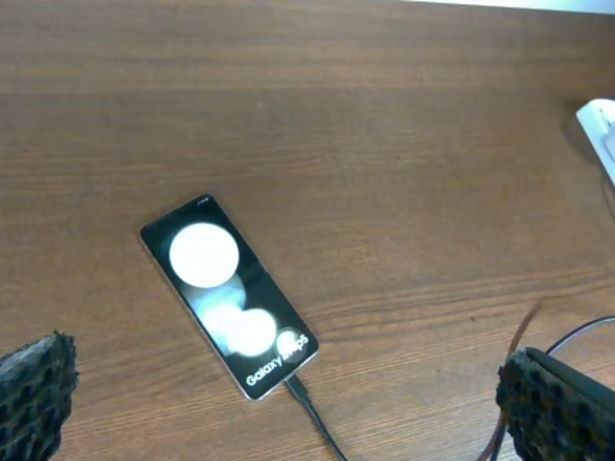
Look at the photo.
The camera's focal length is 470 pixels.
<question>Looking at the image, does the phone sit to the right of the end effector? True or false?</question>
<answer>false</answer>
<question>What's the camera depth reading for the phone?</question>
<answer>371 mm</answer>
